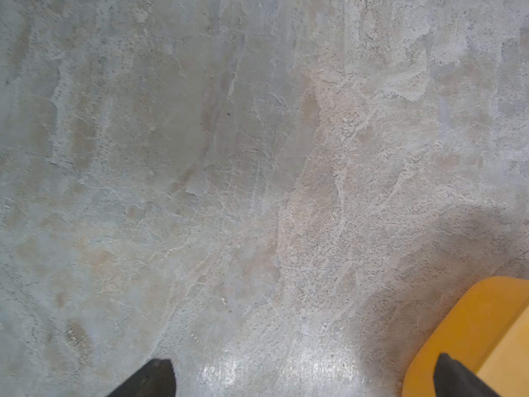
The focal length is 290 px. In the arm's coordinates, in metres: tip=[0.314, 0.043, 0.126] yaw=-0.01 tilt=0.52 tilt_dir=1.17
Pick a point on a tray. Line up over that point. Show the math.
Tray: pixel (504, 339)
Where the gripper would land: (273, 281)
Gap right in the image ≈ 0.129 m
Gap up in the image ≈ -0.024 m
Image right, in the arm's axes = (cos(yaw), sin(yaw)) = (cos(-0.01), sin(-0.01)) = (1.000, -0.010)
Image up, in the arm's axes = (-sin(yaw), cos(yaw)) = (0.010, 1.000)
Move = gap right · image right + gap up · image up = 0.129 · (1.000, -0.010) + (-0.024) · (0.010, 1.000) = (0.129, -0.025) m
Target = tip + move = (0.314, 0.043) + (0.129, -0.025) = (0.443, 0.018) m
Length of the move = √(0.129² + (-0.025)²) = 0.131 m
Lined up to begin with (within 0.02 m)? 0.131 ≥ 0.02, so no
